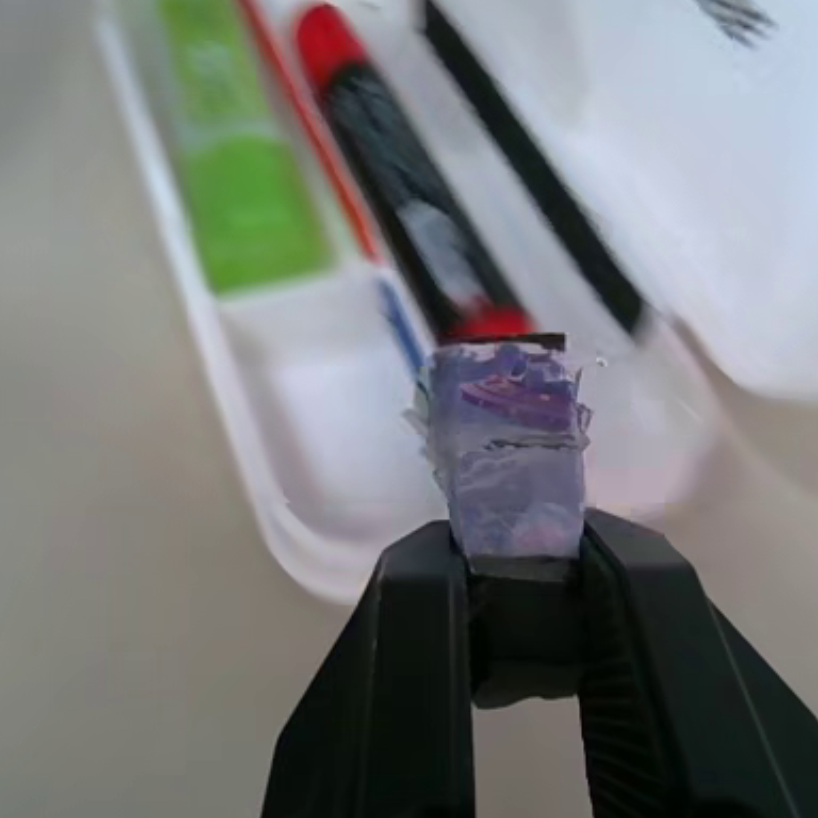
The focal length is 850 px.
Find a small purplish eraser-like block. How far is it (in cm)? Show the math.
Pixel: (514, 437)
Edges: (429, 447), (584, 447)
Span in the image = 584 - 429 = 155 px
Actual span ≈ 1.7 cm
Depth = focal length * actual span / span in the image = 850 * 1.7 / 155 = 9.3 cm
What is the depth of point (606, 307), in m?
0.20
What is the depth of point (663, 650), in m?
0.07
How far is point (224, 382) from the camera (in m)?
0.19
